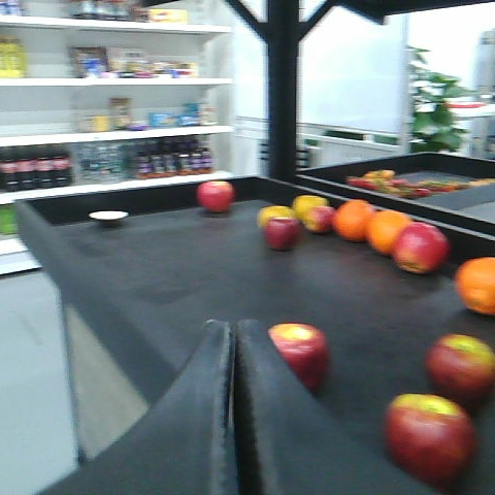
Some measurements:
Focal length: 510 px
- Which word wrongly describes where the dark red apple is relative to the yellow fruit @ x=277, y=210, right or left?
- left
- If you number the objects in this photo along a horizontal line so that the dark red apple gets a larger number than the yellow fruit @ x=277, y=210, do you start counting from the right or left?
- left
